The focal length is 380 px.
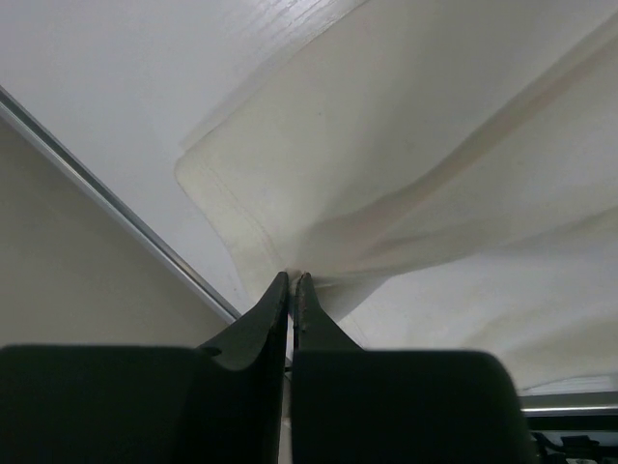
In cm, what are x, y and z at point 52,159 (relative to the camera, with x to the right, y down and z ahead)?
(-15.2, -4.5, 22.3)

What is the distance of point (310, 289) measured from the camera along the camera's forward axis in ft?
0.407

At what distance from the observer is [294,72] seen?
0.142m

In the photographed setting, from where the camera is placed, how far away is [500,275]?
0.178 m

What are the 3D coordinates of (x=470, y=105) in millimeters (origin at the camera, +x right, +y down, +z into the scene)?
(57, -46, 132)

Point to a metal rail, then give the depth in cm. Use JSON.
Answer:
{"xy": [117, 203], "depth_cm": 23.5}

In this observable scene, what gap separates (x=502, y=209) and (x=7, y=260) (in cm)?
26.3

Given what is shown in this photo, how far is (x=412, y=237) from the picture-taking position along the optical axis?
0.164 metres

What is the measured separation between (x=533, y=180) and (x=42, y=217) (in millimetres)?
271

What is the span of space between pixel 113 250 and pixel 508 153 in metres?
0.252

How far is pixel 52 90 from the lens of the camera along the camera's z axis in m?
0.180

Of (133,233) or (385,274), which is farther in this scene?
(133,233)

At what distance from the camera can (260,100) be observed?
0.502ft

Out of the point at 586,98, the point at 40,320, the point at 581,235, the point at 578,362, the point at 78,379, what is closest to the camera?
the point at 78,379

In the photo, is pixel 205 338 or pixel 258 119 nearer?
pixel 258 119

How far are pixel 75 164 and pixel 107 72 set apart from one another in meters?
0.080

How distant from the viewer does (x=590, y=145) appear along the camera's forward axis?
0.131 m

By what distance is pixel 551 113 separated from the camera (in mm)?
127
